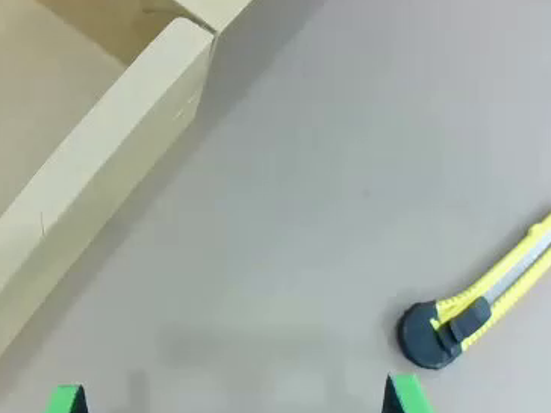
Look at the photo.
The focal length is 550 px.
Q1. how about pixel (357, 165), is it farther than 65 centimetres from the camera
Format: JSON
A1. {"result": false}

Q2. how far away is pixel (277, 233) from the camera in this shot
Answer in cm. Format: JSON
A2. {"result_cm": 27.5}

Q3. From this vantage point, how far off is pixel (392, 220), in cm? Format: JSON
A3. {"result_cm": 29.1}

